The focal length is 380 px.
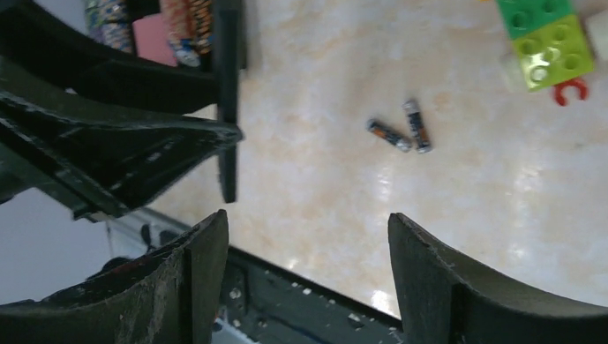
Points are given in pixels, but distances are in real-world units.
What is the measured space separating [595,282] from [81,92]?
0.346m

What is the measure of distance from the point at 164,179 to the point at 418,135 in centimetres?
19.0

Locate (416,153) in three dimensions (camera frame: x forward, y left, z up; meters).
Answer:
(0.311, -0.093, 0.016)

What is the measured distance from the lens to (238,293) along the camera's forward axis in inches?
19.88

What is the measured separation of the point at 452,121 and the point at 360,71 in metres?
0.090

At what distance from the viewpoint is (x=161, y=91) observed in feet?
0.770

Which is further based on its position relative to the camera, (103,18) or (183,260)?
(103,18)

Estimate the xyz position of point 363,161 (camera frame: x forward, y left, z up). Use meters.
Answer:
(0.348, -0.054, 0.009)

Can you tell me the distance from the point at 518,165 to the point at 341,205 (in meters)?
0.164

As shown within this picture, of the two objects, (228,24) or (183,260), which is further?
(228,24)

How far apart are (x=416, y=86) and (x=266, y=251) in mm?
273

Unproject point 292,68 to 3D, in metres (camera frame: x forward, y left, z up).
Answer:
(0.375, 0.011, 0.102)

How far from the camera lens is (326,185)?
1.253 feet

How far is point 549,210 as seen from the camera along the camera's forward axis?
0.258 m

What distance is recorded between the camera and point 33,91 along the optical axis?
0.526 ft

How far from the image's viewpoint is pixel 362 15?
1.032ft

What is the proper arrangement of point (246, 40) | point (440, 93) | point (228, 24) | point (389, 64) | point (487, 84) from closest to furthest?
1. point (228, 24)
2. point (487, 84)
3. point (440, 93)
4. point (389, 64)
5. point (246, 40)

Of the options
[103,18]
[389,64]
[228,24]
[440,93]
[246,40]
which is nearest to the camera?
[228,24]

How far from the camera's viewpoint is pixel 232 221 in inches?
19.65

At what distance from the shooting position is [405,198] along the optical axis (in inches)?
12.92

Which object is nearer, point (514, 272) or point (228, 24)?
point (228, 24)

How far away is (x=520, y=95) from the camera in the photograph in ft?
0.829
